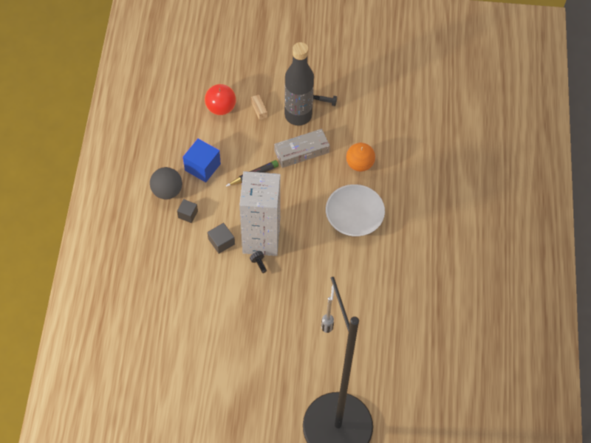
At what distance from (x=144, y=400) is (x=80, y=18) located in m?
1.75

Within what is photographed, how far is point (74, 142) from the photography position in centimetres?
322.1

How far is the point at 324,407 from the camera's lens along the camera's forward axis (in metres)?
2.02

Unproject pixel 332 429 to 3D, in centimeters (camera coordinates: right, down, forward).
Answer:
(6.9, 38.3, 200.6)

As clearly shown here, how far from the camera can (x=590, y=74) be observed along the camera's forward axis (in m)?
2.19

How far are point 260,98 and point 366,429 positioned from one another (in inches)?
29.84

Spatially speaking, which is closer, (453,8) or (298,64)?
(298,64)

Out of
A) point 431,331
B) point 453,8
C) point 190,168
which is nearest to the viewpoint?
point 431,331

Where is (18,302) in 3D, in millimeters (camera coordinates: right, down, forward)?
(-755, 221, 2975)

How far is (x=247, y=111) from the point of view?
2352 millimetres

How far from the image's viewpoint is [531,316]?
213.4cm

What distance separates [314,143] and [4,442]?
3.889ft

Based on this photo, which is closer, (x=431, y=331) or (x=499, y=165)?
(x=431, y=331)

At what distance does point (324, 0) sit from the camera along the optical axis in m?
2.50

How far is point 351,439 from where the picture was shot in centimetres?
199.7

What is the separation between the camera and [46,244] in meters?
3.06

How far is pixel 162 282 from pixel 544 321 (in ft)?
2.47
